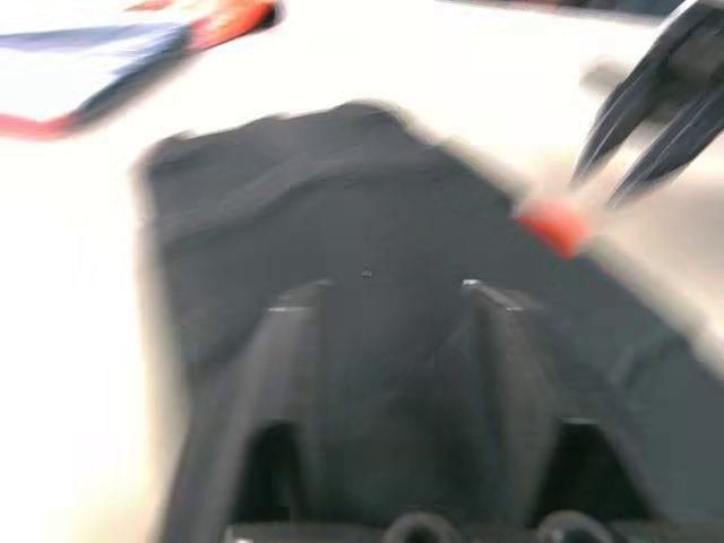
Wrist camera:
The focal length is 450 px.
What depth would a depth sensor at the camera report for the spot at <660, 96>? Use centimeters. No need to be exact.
21 centimeters
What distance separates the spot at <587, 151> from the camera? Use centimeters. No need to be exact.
21 centimeters
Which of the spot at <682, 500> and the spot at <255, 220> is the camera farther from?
the spot at <255, 220>
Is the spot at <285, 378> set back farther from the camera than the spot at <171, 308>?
no
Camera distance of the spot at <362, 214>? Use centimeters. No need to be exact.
20 centimeters
